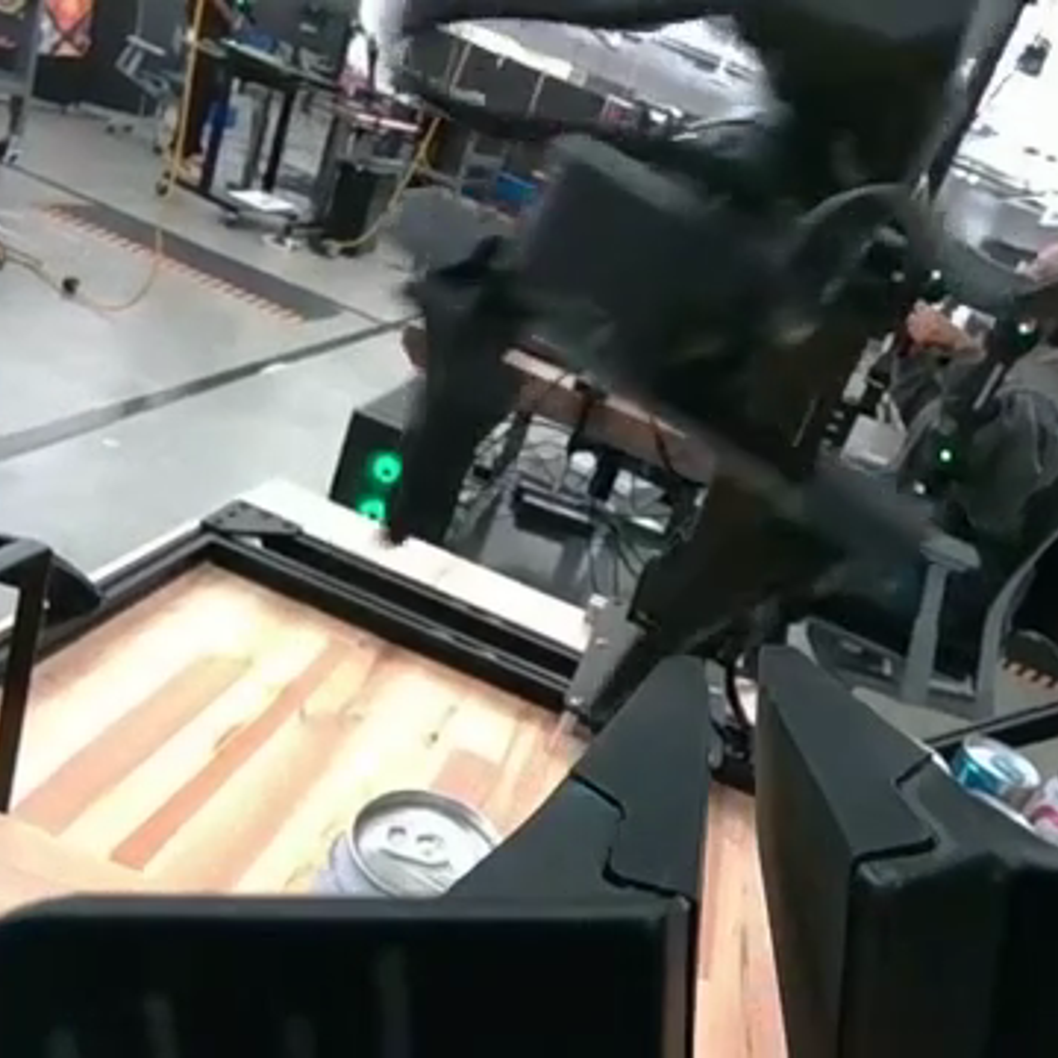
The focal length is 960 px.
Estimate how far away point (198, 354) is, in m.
3.65
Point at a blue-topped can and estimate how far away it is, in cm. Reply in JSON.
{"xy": [988, 753], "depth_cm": 63.5}
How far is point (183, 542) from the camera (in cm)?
73.1
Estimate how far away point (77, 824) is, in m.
0.48
